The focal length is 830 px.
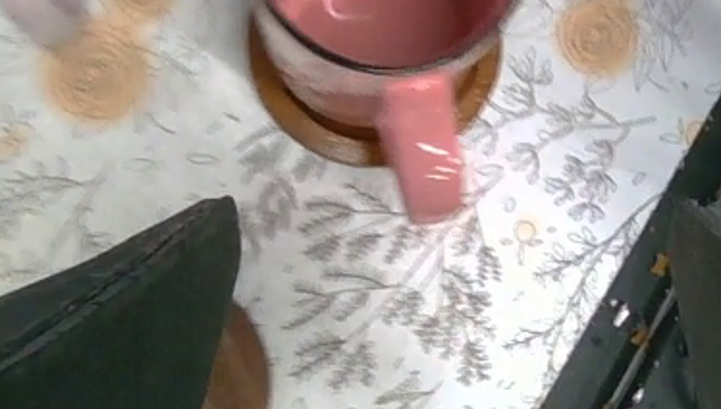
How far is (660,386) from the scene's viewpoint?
360 mm

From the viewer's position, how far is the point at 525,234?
1.188 ft

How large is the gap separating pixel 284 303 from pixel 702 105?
20.9cm

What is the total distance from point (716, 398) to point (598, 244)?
0.25 meters

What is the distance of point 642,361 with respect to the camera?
14.45 inches

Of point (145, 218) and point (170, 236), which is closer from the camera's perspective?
point (170, 236)

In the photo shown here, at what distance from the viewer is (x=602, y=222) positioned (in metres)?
0.36

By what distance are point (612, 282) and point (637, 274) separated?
0.046 ft

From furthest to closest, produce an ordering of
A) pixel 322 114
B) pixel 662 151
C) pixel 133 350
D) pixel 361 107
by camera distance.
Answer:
pixel 662 151 > pixel 322 114 > pixel 361 107 > pixel 133 350

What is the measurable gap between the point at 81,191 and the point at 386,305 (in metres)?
0.13

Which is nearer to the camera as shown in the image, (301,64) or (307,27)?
(301,64)

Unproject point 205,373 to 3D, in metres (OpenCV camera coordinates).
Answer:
(-0.024, 0.027, 0.141)

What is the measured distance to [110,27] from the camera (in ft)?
1.18

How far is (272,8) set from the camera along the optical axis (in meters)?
0.23

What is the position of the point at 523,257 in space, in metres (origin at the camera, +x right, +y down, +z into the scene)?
(0.072, 0.023, 0.362)

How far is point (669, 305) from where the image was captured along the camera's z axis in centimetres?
37.2

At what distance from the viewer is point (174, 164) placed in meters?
0.36

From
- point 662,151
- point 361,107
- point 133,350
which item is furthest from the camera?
point 662,151

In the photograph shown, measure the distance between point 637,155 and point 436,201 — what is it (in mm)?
152

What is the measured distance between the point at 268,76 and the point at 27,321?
0.882 feet

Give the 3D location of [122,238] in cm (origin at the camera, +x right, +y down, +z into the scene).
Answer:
(-9.6, 1.3, 35.6)

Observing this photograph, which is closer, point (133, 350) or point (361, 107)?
point (133, 350)

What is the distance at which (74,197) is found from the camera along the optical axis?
35.6 cm
